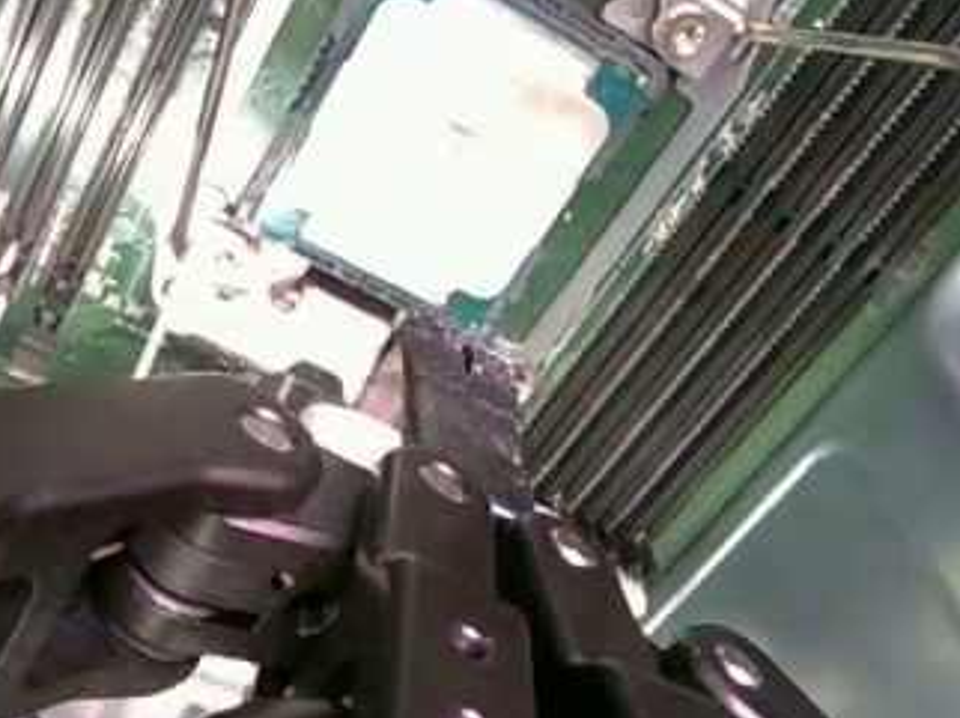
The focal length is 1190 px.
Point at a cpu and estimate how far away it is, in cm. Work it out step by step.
Location: (448, 138)
Endpoints: (372, 273), (525, 18)
Size in pixels = √((525 - 372)² + (273 - 18)²) = 297 px
Real size ≈ 4.8 cm
Distance from the camera = focal length × real size / size in pixels = 1190 × 4.8 / 297 = 19.2 cm
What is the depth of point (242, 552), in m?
0.109
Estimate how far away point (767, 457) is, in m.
0.235
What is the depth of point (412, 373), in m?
0.149
